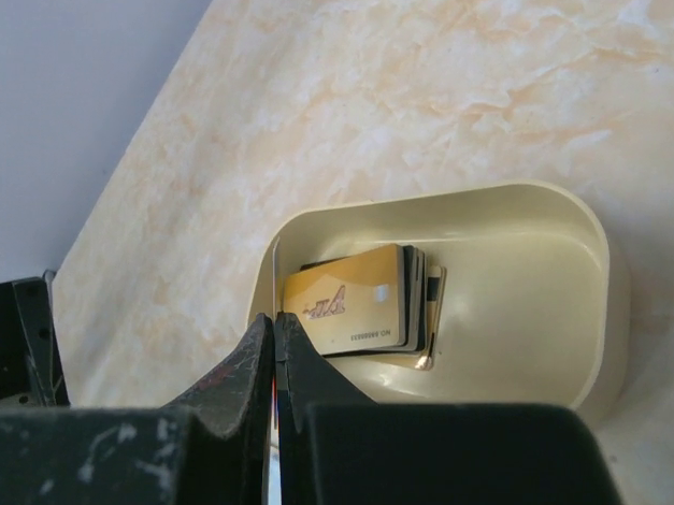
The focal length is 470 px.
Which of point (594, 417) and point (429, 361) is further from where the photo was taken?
point (429, 361)

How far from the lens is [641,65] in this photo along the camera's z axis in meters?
0.222

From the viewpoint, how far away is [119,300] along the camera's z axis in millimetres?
519

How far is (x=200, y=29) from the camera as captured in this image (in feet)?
2.041

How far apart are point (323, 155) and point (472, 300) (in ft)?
0.556

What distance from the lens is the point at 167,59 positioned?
2.186ft

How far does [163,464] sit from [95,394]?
0.545 meters

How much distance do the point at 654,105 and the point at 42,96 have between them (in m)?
0.700

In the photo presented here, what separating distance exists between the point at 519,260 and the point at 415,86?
0.144 metres

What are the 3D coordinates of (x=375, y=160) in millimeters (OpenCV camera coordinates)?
(25, -61, 314)

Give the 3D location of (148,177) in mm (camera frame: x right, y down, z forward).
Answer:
(-244, -97, 580)

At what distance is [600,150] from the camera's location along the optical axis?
221 mm

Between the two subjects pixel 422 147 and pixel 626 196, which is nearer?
pixel 626 196

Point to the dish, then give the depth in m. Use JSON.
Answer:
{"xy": [587, 226], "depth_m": 0.198}

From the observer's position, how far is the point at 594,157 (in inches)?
8.74

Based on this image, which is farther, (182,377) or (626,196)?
(182,377)

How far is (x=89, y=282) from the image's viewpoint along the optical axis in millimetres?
608

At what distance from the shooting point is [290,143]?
0.386m
